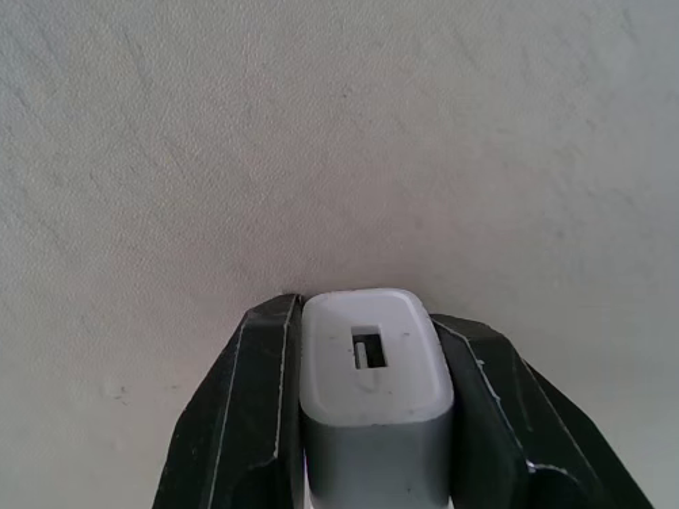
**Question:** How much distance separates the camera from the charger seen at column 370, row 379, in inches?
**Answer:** 3.1

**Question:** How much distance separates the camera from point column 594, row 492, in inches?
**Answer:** 2.4

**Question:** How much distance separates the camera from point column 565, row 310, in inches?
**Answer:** 4.4

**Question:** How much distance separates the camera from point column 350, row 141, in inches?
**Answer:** 3.6

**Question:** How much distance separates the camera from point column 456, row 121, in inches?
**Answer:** 3.6

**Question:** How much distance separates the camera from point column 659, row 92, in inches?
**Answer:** 3.8

